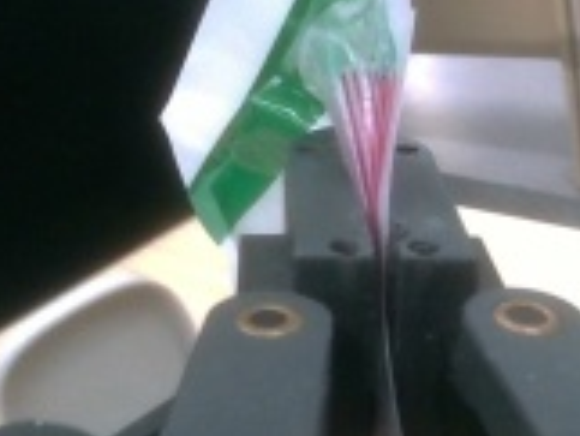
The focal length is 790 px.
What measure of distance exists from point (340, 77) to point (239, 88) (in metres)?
0.03

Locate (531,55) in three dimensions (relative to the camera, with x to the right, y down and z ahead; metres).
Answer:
(0.600, -0.404, 1.928)

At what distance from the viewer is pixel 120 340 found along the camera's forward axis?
276mm

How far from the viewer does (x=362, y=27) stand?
0.11 metres

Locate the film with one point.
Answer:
(308, 45)

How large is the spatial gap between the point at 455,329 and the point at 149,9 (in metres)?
0.71

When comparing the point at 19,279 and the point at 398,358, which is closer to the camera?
the point at 398,358

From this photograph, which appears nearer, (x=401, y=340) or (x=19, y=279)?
(x=401, y=340)

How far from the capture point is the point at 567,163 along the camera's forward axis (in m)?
2.14

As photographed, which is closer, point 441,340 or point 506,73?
point 441,340

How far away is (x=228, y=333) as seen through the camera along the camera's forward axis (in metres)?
0.07

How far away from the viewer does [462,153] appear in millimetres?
2368

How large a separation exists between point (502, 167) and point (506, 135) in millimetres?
228

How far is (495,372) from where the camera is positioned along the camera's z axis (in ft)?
0.21

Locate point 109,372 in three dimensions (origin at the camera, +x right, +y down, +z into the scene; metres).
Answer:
(-0.062, 0.053, 0.276)

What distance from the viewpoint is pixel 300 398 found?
62 millimetres

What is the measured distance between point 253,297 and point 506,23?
78.93 inches

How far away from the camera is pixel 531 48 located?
6.290 feet
